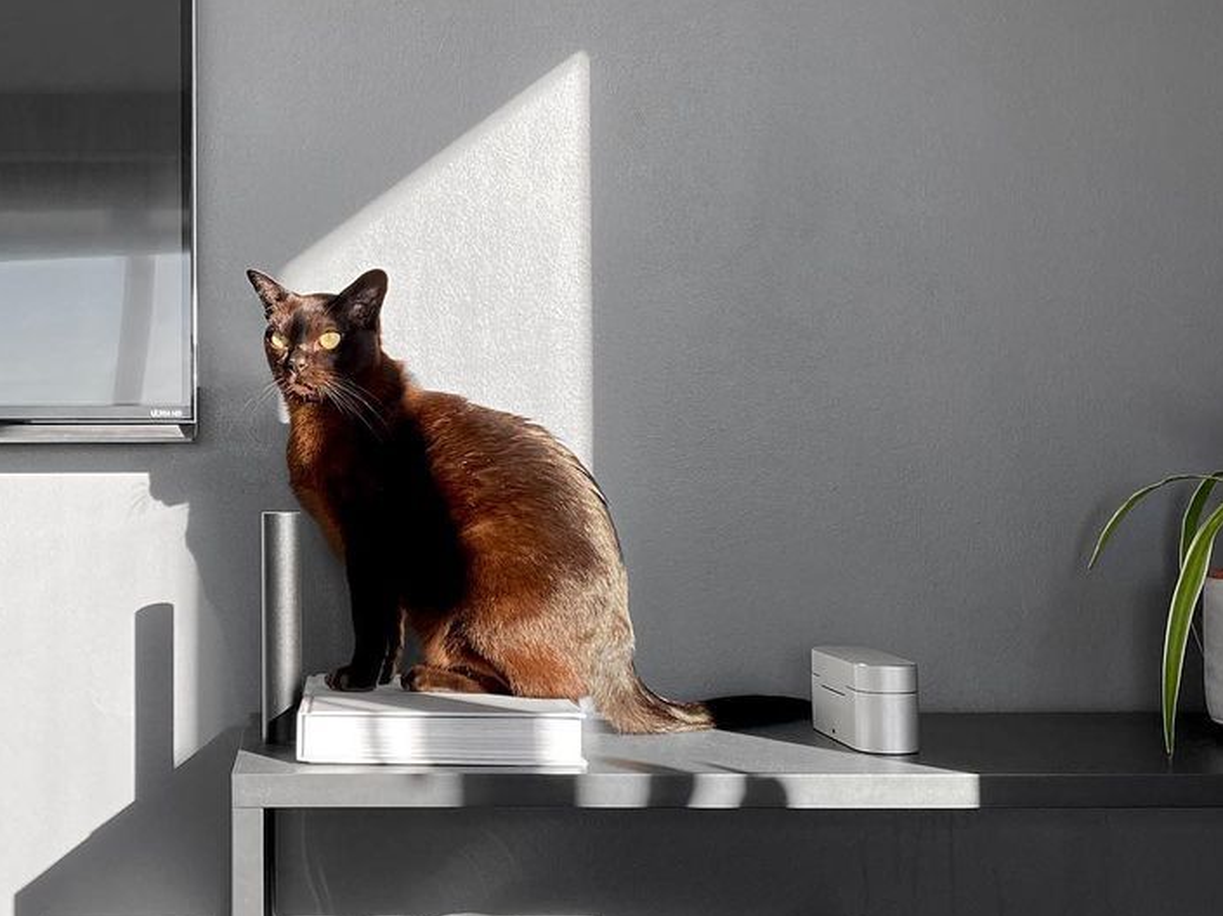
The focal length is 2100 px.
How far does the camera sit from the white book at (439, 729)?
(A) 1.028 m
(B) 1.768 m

B

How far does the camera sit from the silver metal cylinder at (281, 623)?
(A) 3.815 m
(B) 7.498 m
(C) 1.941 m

C

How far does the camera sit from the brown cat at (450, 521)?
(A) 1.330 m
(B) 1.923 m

B

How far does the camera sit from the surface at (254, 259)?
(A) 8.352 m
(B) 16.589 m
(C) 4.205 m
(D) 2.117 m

D

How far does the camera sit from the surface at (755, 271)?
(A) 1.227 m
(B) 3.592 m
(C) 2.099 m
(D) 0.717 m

C

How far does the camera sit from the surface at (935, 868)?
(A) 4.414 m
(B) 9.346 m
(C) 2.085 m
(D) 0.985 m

C

